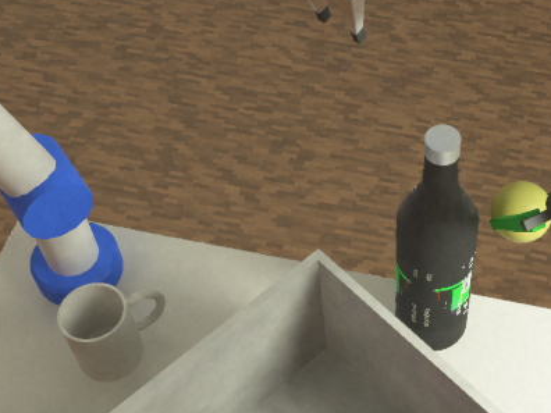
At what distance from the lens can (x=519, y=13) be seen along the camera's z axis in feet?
8.447

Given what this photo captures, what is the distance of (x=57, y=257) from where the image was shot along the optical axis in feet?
3.524

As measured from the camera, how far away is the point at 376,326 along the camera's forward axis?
907mm

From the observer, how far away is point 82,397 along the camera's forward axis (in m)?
1.057

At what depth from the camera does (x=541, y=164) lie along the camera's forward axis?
228.1 cm

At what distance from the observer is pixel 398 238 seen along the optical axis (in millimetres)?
927

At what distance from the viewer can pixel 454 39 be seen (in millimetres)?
2538
